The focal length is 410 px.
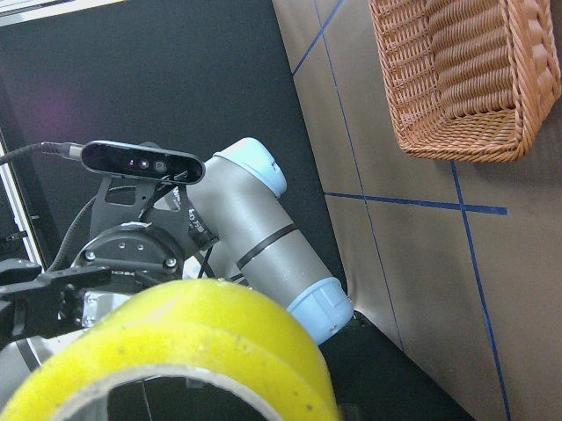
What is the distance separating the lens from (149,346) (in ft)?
0.327

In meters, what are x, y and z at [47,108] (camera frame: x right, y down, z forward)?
(-0.709, -0.311, 1.237)

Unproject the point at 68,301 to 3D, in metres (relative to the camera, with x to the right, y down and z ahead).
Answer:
(-0.146, 0.063, 0.279)

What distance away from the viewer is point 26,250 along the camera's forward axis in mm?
1211

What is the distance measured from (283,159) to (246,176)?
35.61 inches

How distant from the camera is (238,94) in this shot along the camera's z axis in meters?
1.305

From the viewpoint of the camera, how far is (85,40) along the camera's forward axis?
1233 mm

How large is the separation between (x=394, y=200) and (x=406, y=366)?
1.400 feet

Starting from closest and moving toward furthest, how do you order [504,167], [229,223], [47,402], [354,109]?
[47,402], [229,223], [504,167], [354,109]

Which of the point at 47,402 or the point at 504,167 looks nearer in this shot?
the point at 47,402

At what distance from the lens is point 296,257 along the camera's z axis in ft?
1.421

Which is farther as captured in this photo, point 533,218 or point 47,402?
point 533,218

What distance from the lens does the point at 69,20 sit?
48.08 inches

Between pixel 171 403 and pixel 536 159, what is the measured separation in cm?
42.6

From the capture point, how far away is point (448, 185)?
0.597 meters

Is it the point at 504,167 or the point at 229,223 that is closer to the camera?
the point at 229,223

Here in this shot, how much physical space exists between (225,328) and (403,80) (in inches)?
20.03

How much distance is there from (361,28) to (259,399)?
2.455 ft

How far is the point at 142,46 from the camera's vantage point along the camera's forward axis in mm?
1254

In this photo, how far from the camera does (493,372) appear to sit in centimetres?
61.9

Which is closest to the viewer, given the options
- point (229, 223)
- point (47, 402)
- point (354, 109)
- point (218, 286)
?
point (47, 402)

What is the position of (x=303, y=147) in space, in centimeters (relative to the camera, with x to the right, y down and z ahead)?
(7.6, -21.0, 134.6)

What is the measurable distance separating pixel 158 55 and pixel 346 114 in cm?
67.5
